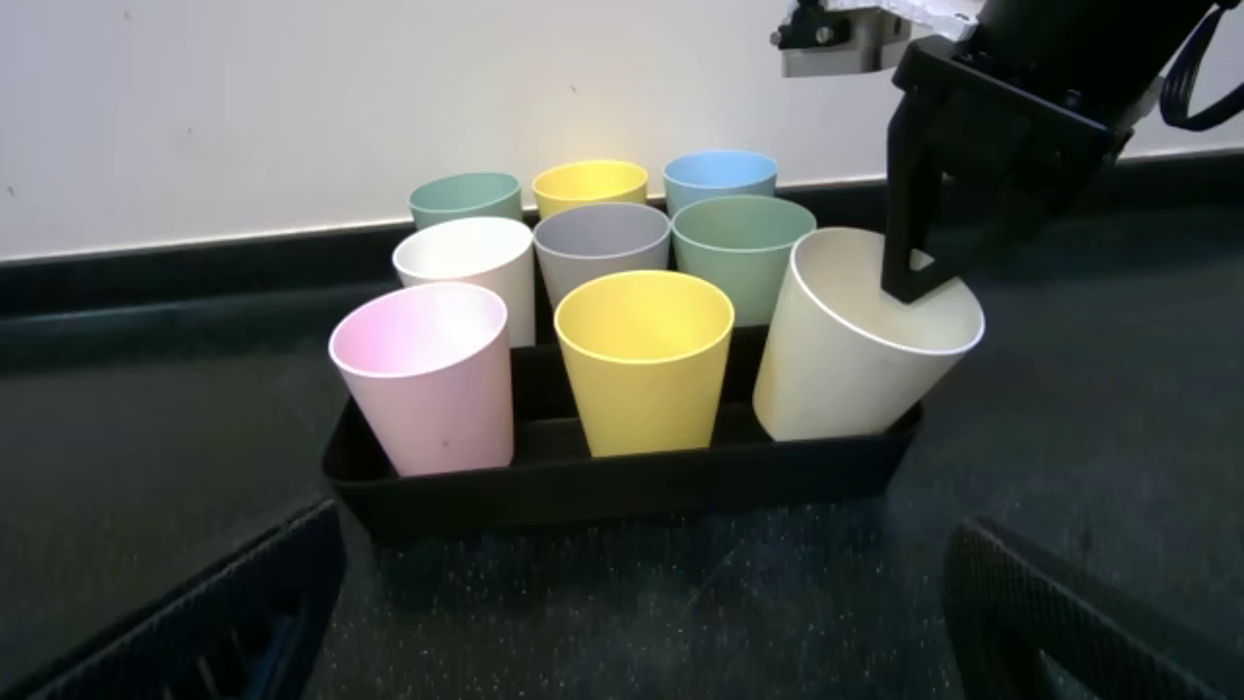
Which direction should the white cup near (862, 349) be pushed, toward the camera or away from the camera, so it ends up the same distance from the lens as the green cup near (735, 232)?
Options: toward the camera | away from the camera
away from the camera
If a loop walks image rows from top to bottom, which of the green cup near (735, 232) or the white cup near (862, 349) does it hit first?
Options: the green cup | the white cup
the green cup
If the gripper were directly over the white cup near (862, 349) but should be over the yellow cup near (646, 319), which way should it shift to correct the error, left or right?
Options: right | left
left
